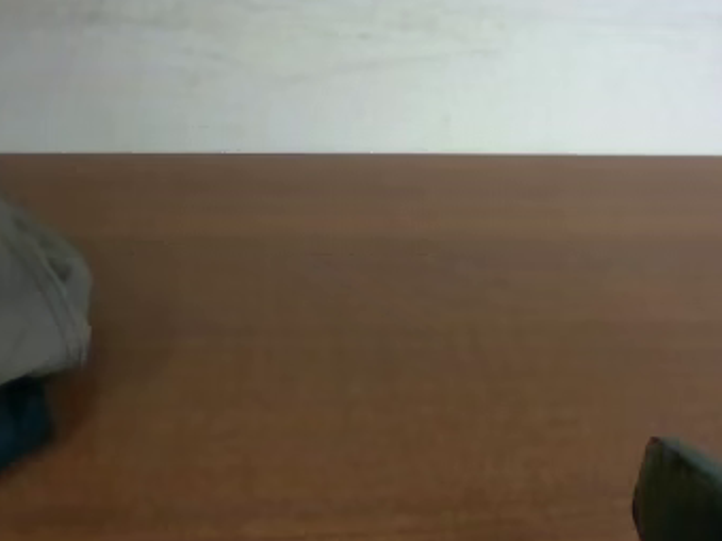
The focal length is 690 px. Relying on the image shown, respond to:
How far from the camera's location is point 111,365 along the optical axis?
36.9cm

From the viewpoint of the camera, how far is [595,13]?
582 millimetres

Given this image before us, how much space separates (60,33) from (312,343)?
358mm

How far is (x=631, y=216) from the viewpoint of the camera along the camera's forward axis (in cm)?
55.4

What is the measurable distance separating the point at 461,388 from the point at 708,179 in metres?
0.378

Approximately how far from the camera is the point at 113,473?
30.9 cm

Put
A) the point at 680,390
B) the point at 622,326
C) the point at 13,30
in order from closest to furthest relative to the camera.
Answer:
the point at 680,390 < the point at 622,326 < the point at 13,30

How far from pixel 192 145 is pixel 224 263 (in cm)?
19.2

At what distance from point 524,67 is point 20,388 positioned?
1.566 ft

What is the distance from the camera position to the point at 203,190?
551mm

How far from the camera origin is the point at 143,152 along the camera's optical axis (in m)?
0.608

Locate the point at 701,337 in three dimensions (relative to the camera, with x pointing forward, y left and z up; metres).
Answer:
(0.425, -0.199, -0.039)

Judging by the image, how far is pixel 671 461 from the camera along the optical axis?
92 millimetres

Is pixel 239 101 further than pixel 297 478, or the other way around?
pixel 239 101

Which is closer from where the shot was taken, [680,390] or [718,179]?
[680,390]

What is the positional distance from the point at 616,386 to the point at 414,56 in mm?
330

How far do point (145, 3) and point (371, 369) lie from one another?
1.188ft

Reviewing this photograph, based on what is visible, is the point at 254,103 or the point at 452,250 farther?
the point at 254,103

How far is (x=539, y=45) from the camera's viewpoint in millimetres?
592

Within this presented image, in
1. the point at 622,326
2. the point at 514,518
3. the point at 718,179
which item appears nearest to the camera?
the point at 514,518

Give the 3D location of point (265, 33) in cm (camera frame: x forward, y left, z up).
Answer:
(56.3, 8.0, 19.8)

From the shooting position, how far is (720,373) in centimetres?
39.7

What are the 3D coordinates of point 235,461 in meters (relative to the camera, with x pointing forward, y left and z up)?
(0.322, 0.059, -0.088)
